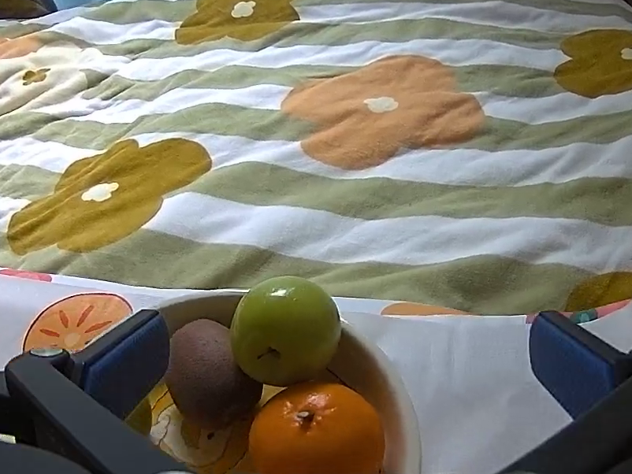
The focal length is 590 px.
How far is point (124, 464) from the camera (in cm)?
6.1
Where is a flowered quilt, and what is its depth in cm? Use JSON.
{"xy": [470, 139], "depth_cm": 76.5}
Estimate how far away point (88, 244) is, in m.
0.662
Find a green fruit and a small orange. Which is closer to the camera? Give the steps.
Green fruit: pixel (286, 327), depth ≈ 26.2 cm
Small orange: pixel (317, 431), depth ≈ 23.2 cm
Compare the depths: 23.2 < 26.2
Closer to the camera: small orange
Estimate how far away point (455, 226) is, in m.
0.641
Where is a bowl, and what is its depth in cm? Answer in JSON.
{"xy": [211, 452], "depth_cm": 27.6}
